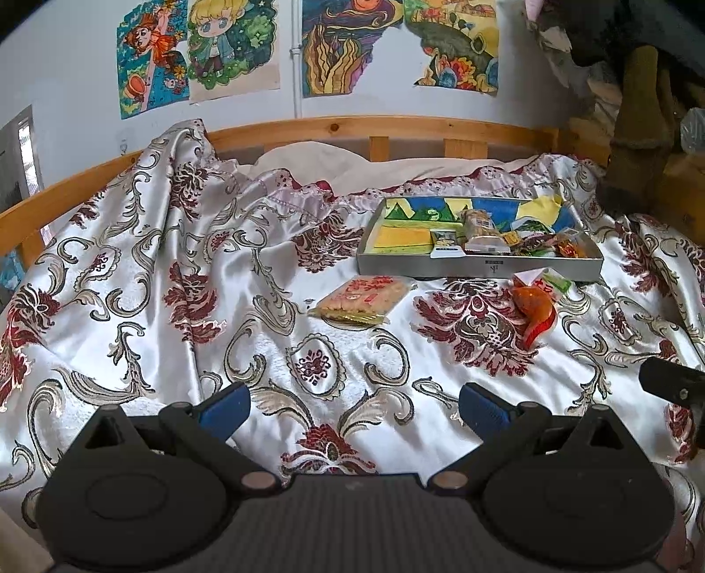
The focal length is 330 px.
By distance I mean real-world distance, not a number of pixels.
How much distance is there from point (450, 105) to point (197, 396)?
865 mm

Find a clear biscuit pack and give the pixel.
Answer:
(478,225)

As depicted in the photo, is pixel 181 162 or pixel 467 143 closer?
pixel 181 162

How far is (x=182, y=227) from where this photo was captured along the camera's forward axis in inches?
17.69

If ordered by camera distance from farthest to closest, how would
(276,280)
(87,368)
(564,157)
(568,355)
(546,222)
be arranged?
(564,157) > (546,222) > (276,280) > (568,355) > (87,368)

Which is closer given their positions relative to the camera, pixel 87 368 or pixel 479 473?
pixel 479 473

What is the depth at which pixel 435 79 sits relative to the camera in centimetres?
68.3

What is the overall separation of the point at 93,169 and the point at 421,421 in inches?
26.66

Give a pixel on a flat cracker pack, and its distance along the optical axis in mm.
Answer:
(364, 300), 341 mm

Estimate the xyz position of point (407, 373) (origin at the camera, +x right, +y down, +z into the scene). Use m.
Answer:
(0.048, 0.062, 0.295)

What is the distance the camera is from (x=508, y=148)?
0.725 meters

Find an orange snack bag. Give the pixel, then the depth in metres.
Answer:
[536, 306], 0.336 metres

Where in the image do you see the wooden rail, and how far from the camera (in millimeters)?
(353,126), 704 millimeters

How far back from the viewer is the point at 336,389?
280mm

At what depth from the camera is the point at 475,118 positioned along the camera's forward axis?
73.8cm

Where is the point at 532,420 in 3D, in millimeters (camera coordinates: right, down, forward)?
(52, 33, 81)

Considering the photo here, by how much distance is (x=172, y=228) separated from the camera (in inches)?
16.45

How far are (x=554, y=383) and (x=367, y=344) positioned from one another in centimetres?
18.9

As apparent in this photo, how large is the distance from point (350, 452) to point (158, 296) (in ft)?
0.942

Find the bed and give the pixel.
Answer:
[265, 282]

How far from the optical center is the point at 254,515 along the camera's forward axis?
0.159 ft

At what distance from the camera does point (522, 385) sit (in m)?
0.268

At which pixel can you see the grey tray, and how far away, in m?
[480, 267], 0.401 m
